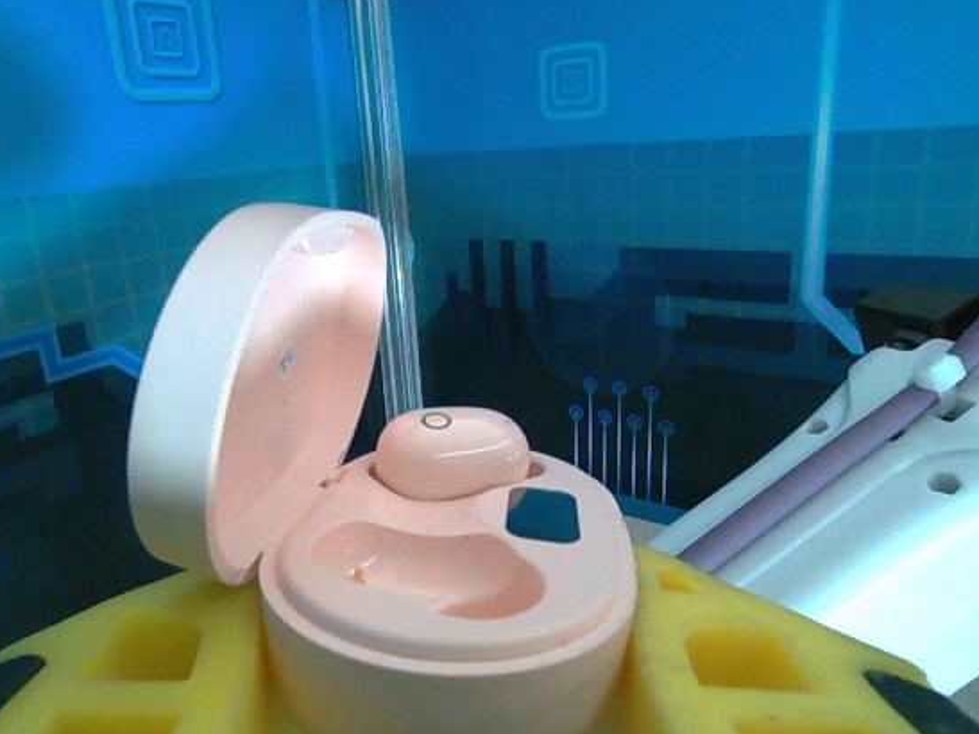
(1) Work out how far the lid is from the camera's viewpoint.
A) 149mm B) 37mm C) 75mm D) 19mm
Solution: C) 75mm
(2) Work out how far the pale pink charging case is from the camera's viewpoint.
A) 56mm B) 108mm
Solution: A) 56mm
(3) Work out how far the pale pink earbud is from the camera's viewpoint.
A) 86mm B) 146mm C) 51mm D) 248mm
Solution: A) 86mm
